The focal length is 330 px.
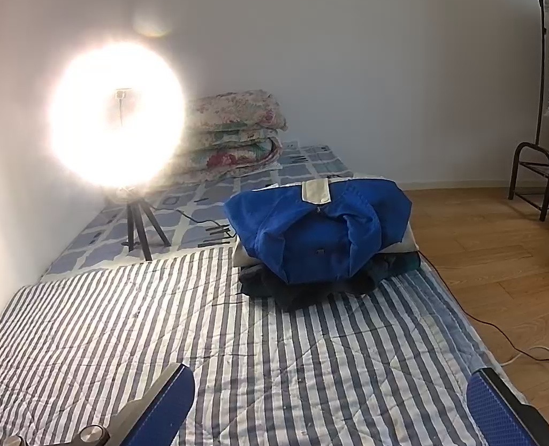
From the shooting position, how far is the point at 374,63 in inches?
62.71

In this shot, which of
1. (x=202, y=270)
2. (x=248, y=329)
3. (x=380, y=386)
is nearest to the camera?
(x=380, y=386)

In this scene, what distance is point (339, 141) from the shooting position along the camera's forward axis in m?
1.769

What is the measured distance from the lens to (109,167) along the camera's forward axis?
732 millimetres

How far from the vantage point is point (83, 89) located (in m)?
0.675

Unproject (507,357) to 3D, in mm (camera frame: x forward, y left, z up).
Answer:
(647, -599, -338)

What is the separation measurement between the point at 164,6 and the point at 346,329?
1.799 m

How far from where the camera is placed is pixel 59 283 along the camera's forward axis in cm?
66.0

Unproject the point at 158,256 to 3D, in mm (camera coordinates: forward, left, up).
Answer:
(738, 272, -71)

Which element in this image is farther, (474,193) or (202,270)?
(474,193)

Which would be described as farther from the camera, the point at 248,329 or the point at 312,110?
the point at 312,110

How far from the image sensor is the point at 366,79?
1632 mm

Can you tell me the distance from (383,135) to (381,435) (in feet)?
5.666

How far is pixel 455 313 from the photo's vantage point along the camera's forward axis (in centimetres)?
43.3

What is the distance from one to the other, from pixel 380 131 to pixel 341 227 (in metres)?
1.423

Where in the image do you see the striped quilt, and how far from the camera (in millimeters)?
[271, 378], 363 millimeters

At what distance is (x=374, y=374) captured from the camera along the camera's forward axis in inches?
13.68

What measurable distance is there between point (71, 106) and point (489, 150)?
217.2cm
